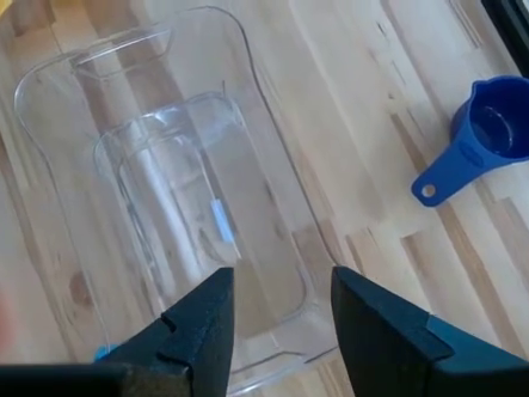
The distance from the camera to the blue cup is 37 cm.
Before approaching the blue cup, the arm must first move 23 cm to the right and 1 cm up.
